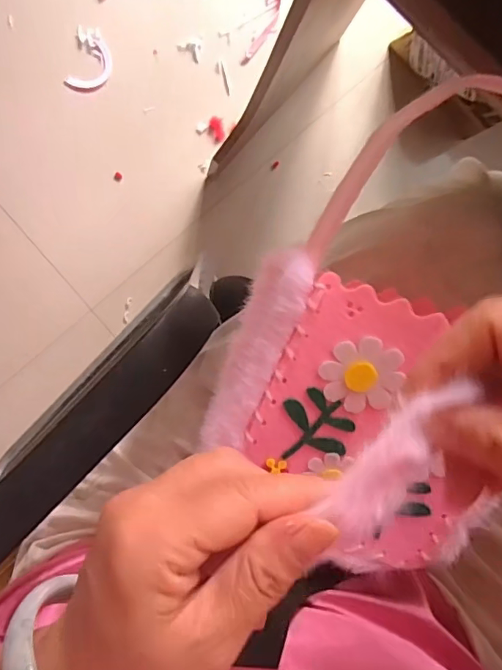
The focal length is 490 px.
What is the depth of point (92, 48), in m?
0.829
